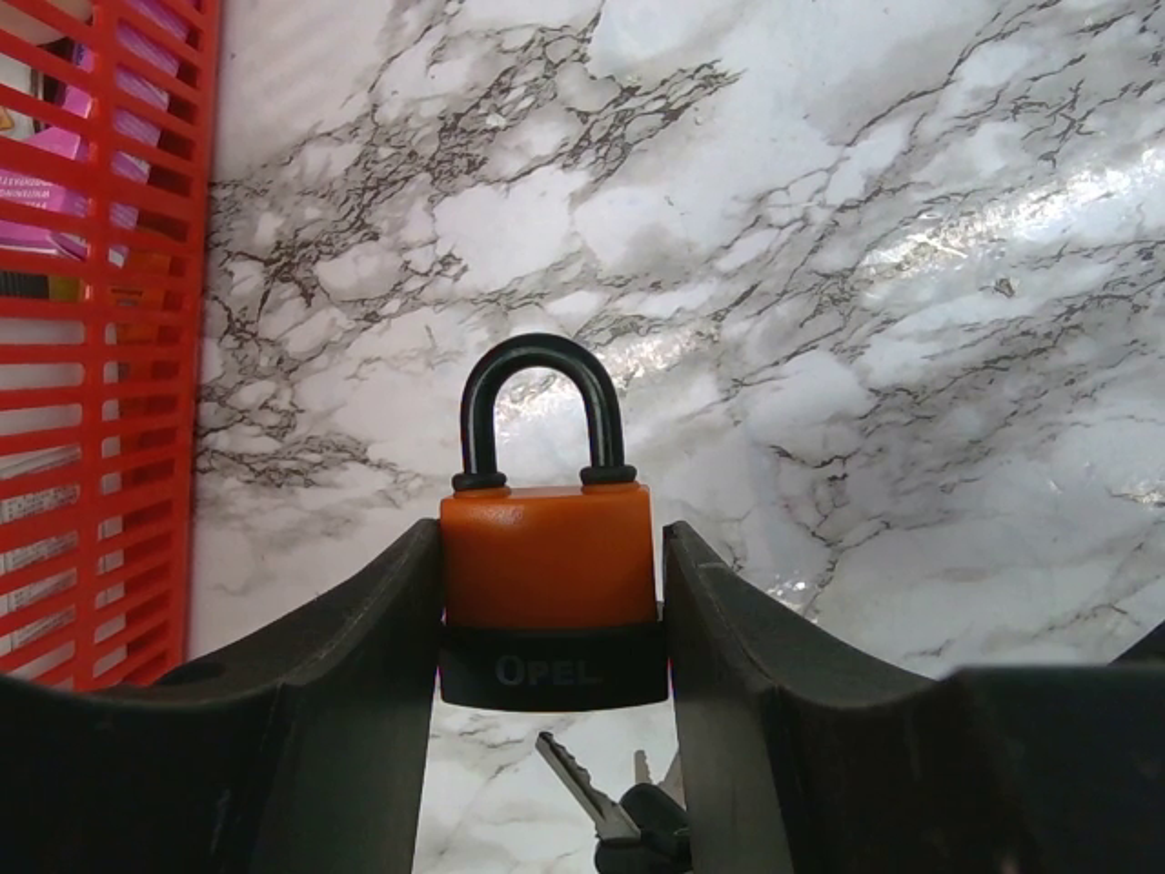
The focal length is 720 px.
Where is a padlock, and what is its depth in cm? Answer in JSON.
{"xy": [552, 618], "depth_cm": 13.5}
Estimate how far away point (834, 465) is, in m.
0.259
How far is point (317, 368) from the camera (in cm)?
30.9
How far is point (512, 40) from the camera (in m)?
0.271
